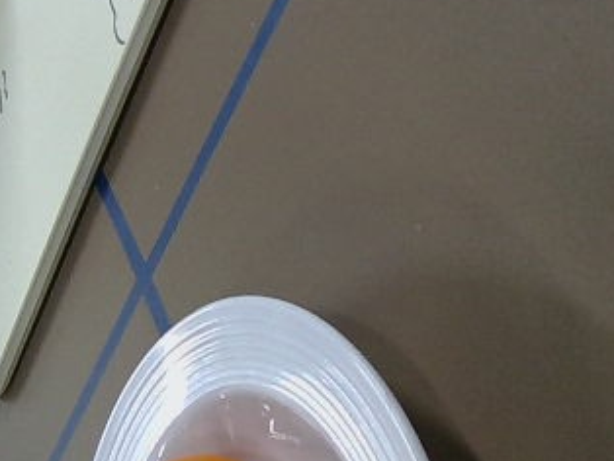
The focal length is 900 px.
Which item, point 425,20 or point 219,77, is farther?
point 219,77

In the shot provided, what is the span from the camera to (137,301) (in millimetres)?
427

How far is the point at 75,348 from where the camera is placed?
18.82 inches

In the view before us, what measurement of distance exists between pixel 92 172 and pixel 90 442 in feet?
0.464

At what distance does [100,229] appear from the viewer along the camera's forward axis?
1.561 ft

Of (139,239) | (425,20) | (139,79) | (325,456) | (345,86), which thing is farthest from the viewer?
(139,79)

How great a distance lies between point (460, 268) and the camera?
0.859 feet

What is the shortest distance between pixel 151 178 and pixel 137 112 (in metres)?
0.044

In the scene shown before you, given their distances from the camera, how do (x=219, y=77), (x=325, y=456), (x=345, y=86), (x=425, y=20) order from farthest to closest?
(x=219, y=77), (x=345, y=86), (x=425, y=20), (x=325, y=456)

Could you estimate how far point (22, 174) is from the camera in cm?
57.8

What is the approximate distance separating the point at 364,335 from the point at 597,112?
0.104 m

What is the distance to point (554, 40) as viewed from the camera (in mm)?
248

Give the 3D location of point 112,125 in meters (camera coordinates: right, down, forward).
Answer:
(-0.101, -0.054, 0.473)

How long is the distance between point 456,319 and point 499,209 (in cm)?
3.4

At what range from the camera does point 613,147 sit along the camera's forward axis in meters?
0.227

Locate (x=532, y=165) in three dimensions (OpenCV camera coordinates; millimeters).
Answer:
(62, -18, 247)

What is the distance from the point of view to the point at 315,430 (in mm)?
263

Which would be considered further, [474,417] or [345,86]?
[345,86]

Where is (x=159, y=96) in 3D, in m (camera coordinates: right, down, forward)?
(-0.071, -0.064, 0.442)

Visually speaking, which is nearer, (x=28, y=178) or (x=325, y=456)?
(x=325, y=456)

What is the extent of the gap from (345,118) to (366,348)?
8.4 cm

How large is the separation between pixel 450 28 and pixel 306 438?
0.440 ft

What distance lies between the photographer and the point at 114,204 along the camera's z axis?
46.5 centimetres
